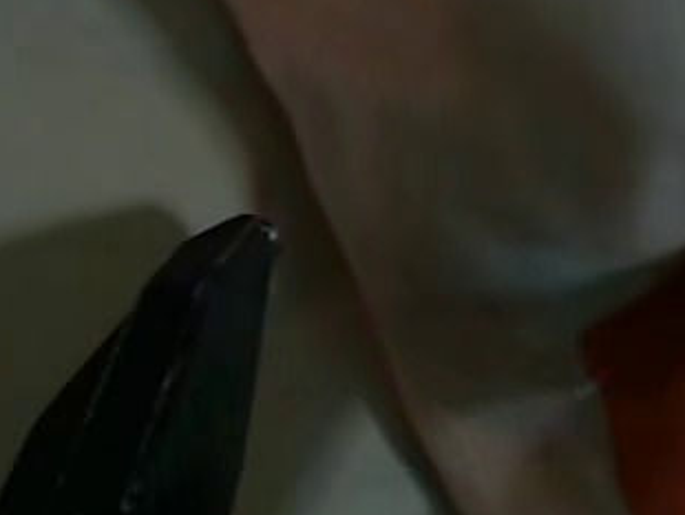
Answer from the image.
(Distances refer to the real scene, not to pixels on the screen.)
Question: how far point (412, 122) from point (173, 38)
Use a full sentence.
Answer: Point (173, 38) lies at a distance from point (412, 122) of about 1.7 in.

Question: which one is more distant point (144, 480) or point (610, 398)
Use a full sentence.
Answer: Comparing point (610, 398) and point (144, 480), the more distant object is point (610, 398).

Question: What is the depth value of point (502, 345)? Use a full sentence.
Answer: In this image, the depth of point (502, 345) is roughly 4.5 in.

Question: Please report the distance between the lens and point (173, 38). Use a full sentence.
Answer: Point (173, 38) sits 4.8 in from the camera.

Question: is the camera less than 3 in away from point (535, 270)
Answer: No.

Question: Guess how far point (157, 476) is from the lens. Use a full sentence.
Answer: The depth of point (157, 476) is 3.0 in.

